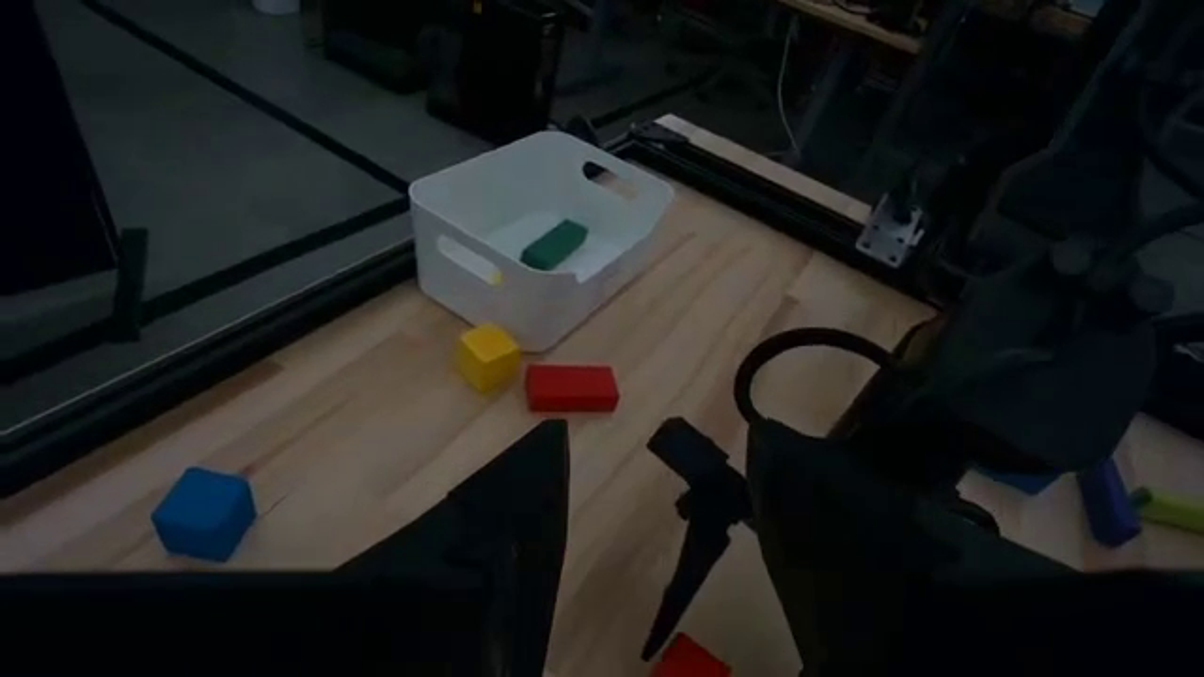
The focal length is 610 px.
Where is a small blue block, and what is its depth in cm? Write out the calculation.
Position in the image: (202, 518)
Opposite edges: (169, 491), (240, 537)
Apparent size = √((240 - 169)² + (537 - 491)²) = 85 px
Physical size ≈ 3.8 cm
Distance = focal length × physical size / apparent size = 610 × 3.8 / 85 = 27.3 cm
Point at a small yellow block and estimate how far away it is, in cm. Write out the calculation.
Position in the image: (486, 356)
Opposite edges: (469, 329), (504, 382)
Apparent size = √((504 - 469)² + (382 - 329)²) = 64 px
Physical size ≈ 4.3 cm
Distance = focal length × physical size / apparent size = 610 × 4.3 / 64 = 41.0 cm
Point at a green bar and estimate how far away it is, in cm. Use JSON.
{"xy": [554, 247], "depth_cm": 53.3}
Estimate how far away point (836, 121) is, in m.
3.093
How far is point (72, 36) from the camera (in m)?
2.403
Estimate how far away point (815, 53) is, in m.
3.132
